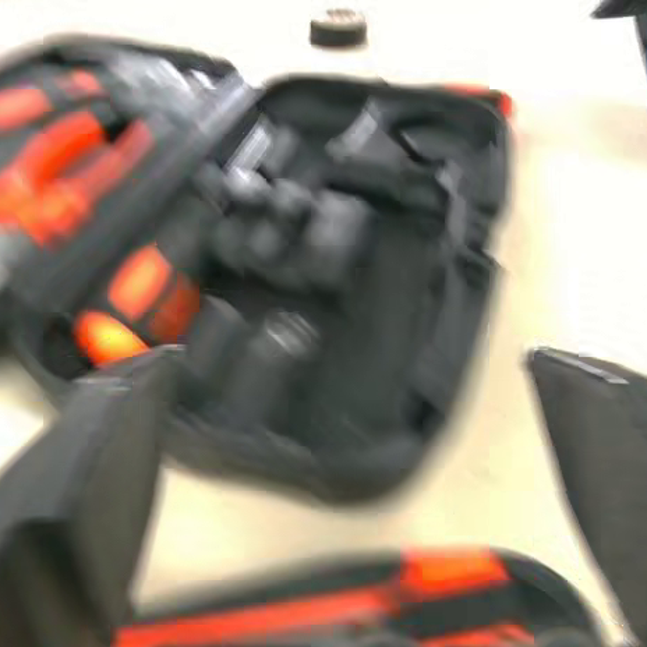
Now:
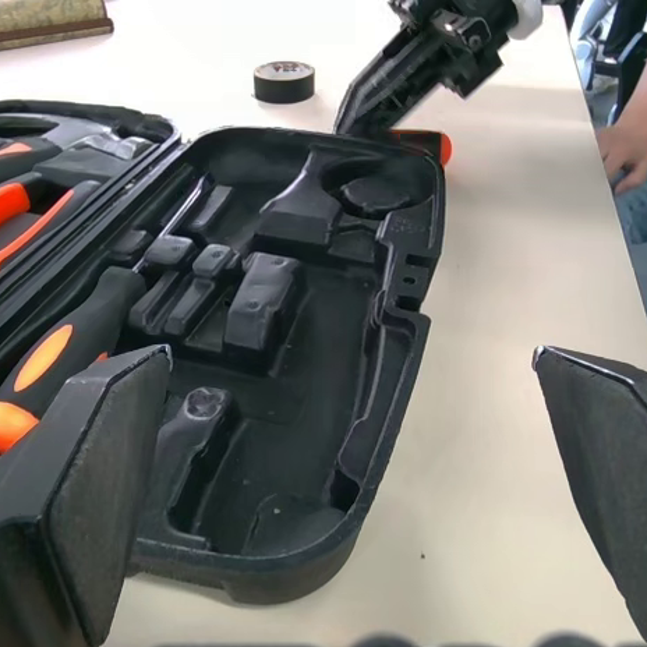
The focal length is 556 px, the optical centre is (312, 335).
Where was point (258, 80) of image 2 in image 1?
[315, 27]
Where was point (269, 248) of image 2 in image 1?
[339, 189]
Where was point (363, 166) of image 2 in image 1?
[423, 116]
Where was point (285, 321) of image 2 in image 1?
[355, 255]
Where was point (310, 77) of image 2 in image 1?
[364, 27]
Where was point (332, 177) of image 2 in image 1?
[394, 124]
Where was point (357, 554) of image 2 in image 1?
[424, 467]
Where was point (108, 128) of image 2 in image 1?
[169, 64]
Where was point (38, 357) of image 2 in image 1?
[130, 277]
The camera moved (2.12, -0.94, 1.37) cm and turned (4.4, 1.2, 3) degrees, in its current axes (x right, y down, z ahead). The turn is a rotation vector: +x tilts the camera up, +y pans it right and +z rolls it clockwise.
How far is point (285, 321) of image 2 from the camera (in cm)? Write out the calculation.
Match in image 1: (355, 255)
Lens distortion: small
Corrected for the turn = (355, 255) rotated by (-4.4, -1.2, -3) degrees = (340, 296)
Shift in x = 340 - 285 = 55 px
Pixels from centre = 340 - 312 = 28 px
Depth = (focal length * move right - pixels from centre * move ahead) / shift = (556 * 2.12 - 28 * 1.37) / 55 = (1178.72 - 38.36) / 55 = 1140.36 / 55 = 20.7 cm
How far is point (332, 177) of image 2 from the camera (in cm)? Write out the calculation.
Match in image 1: (394, 124)
Lens distortion: small
Corrected for the turn = (394, 124) rotated by (-4.4, -1.2, -3) degrees = (370, 168)
Shift in x = 370 - 332 = 38 px
Pixels from centre = 370 - 312 = 58 px
Depth = (focal length * move right - pixels from centre * move ahead) / shift = (556 * 2.12 - 58 * 1.37) / 38 = (1178.72 - 79.46) / 38 = 1099.26 / 38 = 28.9 cm
